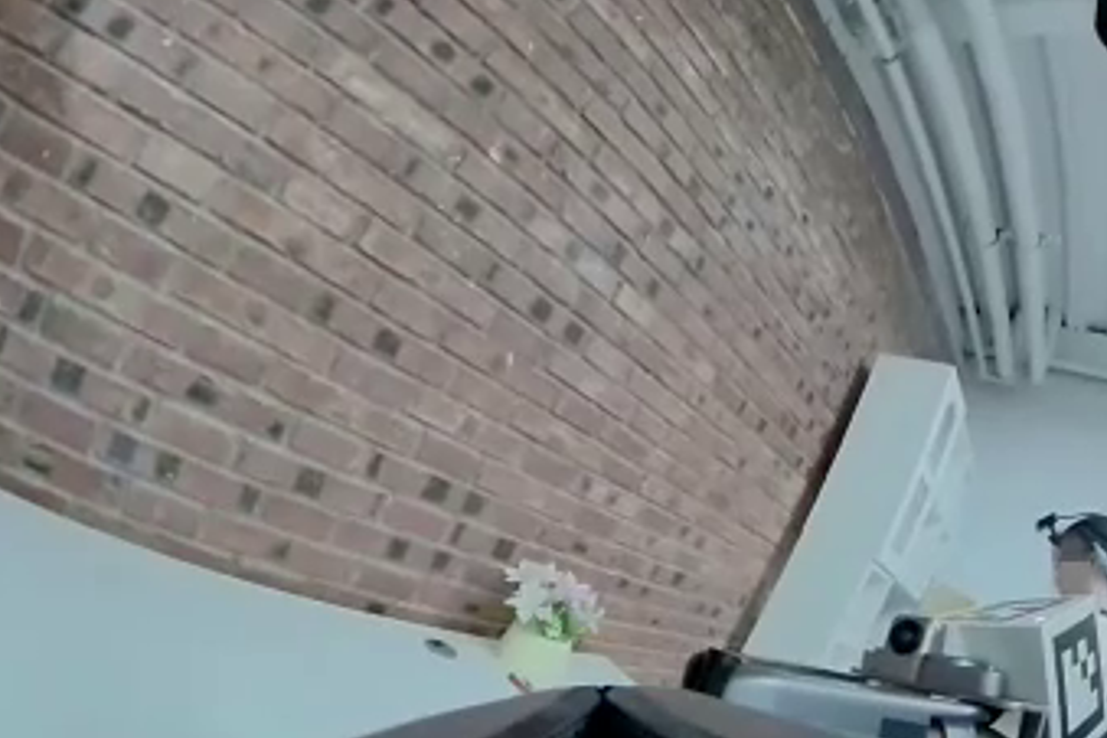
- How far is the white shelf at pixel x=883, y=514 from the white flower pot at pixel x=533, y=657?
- 107.6 cm
